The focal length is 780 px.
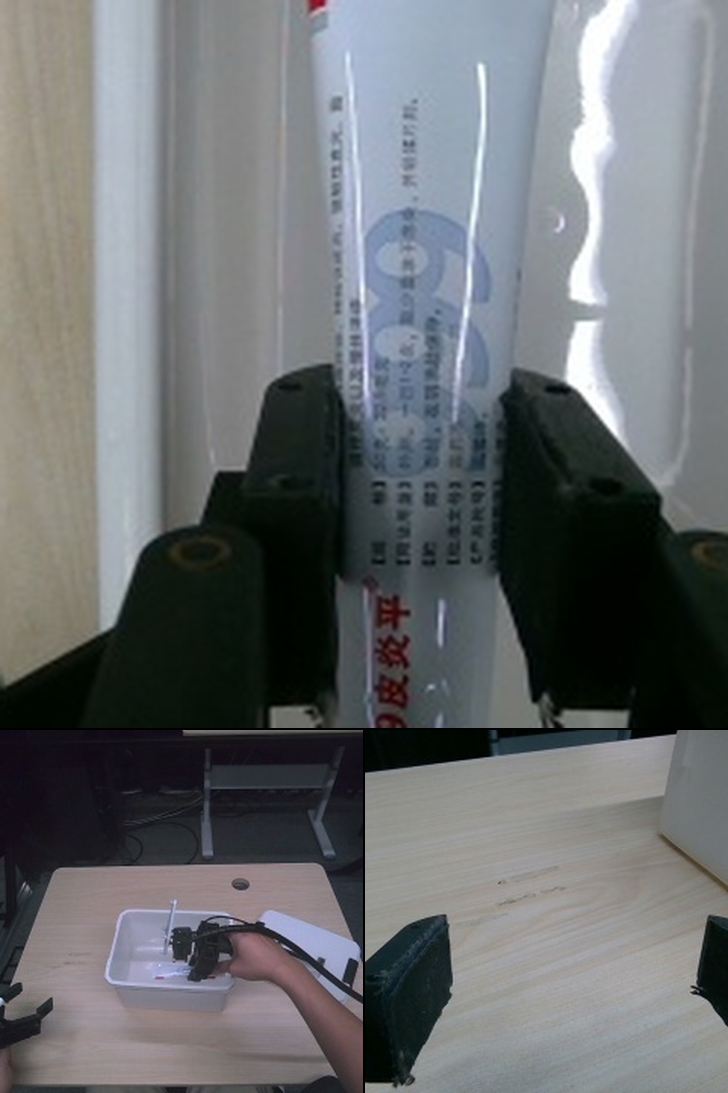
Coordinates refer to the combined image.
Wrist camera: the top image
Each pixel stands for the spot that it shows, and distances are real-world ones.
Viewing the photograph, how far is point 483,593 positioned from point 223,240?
145 mm

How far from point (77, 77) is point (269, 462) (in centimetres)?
16.8

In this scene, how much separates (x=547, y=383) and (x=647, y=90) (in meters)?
0.16

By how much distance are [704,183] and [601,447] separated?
0.560 ft

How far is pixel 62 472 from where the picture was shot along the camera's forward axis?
216mm

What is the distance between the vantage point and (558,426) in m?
0.09

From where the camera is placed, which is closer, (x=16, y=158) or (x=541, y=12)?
(x=541, y=12)

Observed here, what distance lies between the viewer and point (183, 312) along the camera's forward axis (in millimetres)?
216

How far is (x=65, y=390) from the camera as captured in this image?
0.21 meters

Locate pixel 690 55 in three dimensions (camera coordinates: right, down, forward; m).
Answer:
(0.092, -0.087, 0.222)

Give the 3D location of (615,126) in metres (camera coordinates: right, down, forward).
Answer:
(0.071, -0.067, 0.222)

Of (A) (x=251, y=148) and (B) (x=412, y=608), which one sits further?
(A) (x=251, y=148)

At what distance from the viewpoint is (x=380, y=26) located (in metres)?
0.09

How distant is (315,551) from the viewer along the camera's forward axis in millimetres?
76

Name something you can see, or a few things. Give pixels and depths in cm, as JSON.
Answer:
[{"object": "tube", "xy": [423, 301], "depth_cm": 9.0}]

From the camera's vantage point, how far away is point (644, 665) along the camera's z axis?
7.4cm

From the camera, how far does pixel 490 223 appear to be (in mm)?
89
